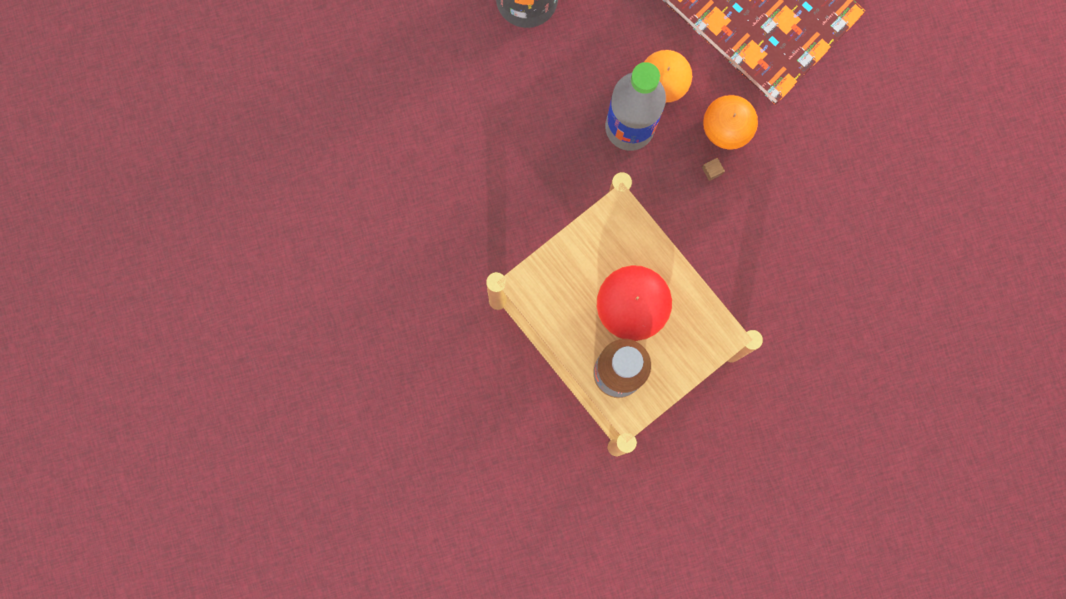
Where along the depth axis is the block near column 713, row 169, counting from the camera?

Maybe 6 feet.

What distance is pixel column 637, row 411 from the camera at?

Looks like 6 feet.

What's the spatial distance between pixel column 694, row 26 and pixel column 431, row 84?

Looks like 1 foot.

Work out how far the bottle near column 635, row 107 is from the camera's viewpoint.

The camera is 6 feet from the bottle near column 635, row 107.

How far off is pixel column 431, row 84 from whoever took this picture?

Maybe 6 feet.

